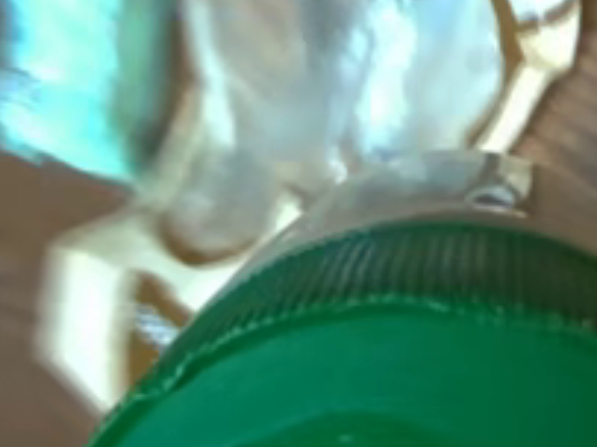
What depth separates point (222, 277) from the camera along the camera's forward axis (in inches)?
10.87

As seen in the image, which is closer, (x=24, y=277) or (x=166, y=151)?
(x=166, y=151)

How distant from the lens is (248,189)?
0.28 m

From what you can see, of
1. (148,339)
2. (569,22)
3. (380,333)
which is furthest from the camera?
(148,339)

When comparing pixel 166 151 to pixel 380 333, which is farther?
pixel 166 151

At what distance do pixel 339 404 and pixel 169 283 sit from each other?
224 mm

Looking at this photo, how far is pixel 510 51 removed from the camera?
0.780 ft

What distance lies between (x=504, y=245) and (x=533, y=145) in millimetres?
176

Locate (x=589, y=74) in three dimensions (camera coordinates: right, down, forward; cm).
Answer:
(7.6, -3.9, 24.0)

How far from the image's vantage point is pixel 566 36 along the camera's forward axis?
0.23 m

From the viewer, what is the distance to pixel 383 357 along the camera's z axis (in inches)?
2.75

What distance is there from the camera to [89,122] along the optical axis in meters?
0.34

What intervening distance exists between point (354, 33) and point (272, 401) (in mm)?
188

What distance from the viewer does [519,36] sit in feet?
0.77

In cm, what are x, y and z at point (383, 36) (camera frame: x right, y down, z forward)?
(2.3, -4.8, 24.4)

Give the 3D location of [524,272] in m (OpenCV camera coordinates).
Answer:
(0.019, 0.004, 0.077)

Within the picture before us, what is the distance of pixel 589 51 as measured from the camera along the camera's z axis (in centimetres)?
23.9

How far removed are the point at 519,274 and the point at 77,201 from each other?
0.32 metres

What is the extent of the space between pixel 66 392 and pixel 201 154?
0.13m

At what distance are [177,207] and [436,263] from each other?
0.23 metres

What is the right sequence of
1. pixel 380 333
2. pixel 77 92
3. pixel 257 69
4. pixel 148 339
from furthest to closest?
pixel 77 92 > pixel 148 339 > pixel 257 69 > pixel 380 333

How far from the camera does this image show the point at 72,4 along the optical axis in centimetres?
33.0
